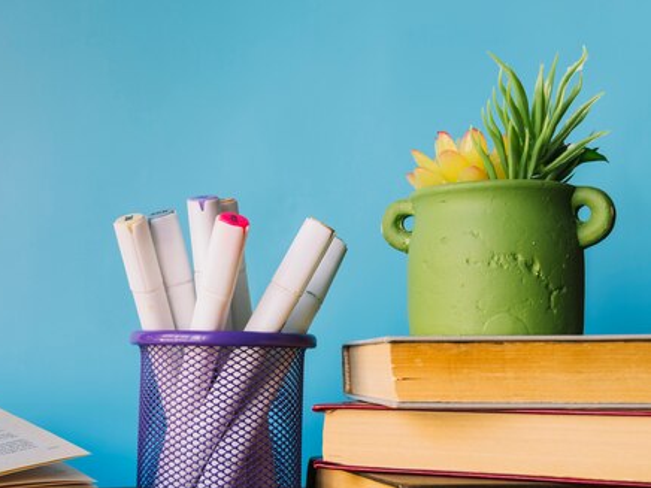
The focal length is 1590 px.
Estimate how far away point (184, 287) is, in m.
0.729
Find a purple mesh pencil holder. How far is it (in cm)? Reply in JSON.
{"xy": [220, 439], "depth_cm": 72.1}
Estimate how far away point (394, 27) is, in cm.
96.2
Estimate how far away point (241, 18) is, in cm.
96.9
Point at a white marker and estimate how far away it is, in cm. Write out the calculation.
Position in the image: (241, 281)
Opposite edges: (230, 197), (242, 329)
Size in the image = sqrt((242 - 230)^2 + (329 - 197)^2) = 133 px
Actual size: about 6.2 cm
Distance from the camera = focal length * actual size / size in the image = 1590 * 6.2 / 133 = 74.1 cm
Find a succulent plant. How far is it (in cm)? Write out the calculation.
Position in the image: (521, 132)
Opposite edges: (411, 182), (600, 94)
Size in the image = sqrt((600 - 411)^2 + (182 - 94)^2) = 208 px
Actual size: about 9.7 cm
Distance from the camera = focal length * actual size / size in the image = 1590 * 9.7 / 208 = 74.1 cm
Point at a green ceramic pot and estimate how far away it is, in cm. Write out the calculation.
Position in the image: (496, 255)
Opposite edges: (409, 264), (606, 235)
Size in the image = sqrt((606 - 409)^2 + (264 - 235)^2) = 199 px
Actual size: about 9.1 cm
Distance from the camera = focal length * actual size / size in the image = 1590 * 9.1 / 199 = 72.7 cm
